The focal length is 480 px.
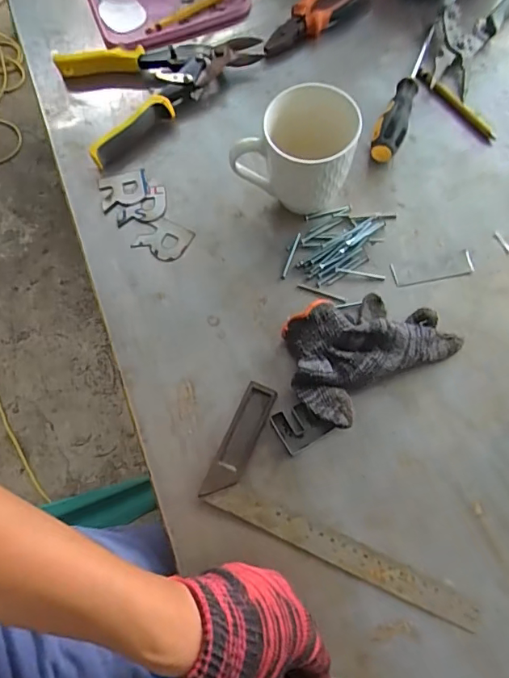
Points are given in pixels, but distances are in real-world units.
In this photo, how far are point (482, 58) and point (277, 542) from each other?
1.915 ft

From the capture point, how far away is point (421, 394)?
445 millimetres

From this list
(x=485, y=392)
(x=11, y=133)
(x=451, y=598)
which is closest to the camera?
(x=451, y=598)

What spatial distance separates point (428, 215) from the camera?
50.3 centimetres

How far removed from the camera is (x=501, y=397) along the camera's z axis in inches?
17.31

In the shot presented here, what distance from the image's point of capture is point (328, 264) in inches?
18.98

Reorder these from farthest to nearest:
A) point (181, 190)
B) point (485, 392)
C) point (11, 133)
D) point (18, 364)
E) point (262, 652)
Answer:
1. point (11, 133)
2. point (18, 364)
3. point (181, 190)
4. point (485, 392)
5. point (262, 652)

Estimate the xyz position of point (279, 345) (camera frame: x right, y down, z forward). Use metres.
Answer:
(0.024, 0.007, 0.461)

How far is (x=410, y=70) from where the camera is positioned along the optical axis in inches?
21.65

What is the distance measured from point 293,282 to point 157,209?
168 millimetres

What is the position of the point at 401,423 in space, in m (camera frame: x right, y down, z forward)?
(0.133, 0.077, 0.438)

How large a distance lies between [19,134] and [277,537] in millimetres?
1471

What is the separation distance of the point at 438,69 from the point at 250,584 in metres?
0.56

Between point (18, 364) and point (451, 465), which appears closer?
point (451, 465)

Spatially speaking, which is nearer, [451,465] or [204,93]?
[451,465]

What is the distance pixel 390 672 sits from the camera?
14.97 inches

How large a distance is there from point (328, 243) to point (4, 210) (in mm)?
1241

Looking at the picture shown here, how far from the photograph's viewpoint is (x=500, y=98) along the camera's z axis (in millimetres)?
564

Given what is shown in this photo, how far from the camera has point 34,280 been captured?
1.33m

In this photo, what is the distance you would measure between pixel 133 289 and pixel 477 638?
430mm

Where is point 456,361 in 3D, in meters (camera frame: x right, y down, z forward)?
(0.189, 0.021, 0.451)

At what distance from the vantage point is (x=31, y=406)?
1.23m
